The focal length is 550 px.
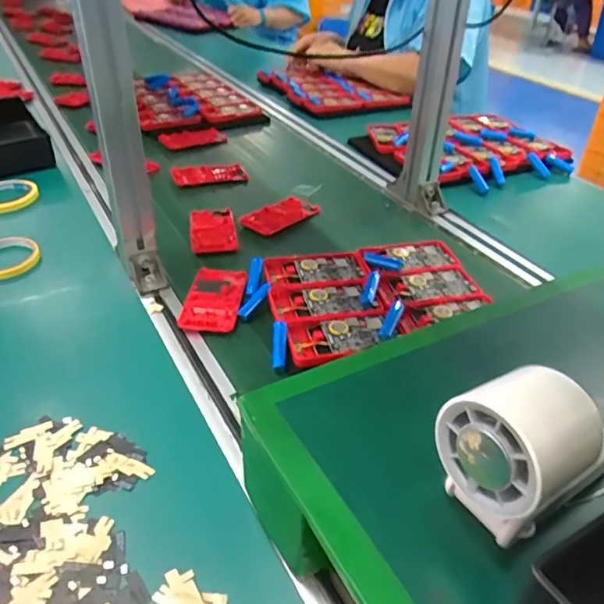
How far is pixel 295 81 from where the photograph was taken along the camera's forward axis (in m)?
1.19

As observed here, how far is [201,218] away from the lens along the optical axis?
0.78m

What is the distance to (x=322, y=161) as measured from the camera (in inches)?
37.43

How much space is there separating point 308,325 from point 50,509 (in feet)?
0.95

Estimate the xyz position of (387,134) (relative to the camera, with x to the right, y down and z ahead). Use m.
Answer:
(0.153, -0.300, 0.993)

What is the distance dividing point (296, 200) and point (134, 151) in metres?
0.30

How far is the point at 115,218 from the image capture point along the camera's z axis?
0.66 meters

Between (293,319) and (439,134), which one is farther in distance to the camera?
(439,134)

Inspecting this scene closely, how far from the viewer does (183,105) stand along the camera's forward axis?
1.10m

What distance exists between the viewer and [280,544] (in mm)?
395

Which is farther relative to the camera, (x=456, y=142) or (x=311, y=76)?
(x=311, y=76)

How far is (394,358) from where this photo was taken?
0.42 meters

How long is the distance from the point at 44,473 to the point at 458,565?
332mm

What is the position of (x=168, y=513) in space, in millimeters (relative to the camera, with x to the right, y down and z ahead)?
(-255, 404, 1055)

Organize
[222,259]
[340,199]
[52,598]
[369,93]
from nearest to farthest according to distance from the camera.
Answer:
1. [52,598]
2. [222,259]
3. [340,199]
4. [369,93]

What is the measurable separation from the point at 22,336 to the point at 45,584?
86.4 centimetres

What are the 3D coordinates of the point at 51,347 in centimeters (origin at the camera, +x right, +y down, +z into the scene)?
(-52.8, 9.6, 116.6)

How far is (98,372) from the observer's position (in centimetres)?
125.0

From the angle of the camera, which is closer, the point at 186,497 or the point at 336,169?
the point at 336,169

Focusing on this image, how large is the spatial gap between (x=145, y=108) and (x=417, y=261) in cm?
66.0

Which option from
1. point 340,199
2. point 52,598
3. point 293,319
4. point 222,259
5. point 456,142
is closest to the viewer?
point 52,598

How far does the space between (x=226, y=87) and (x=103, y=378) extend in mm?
700

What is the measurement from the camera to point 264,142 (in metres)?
1.04
